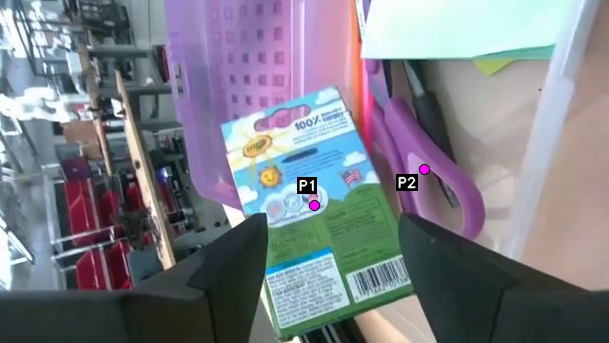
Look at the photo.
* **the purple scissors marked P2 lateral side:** right
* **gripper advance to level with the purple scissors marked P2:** 4 centimeters
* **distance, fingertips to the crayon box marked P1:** 4 centimeters
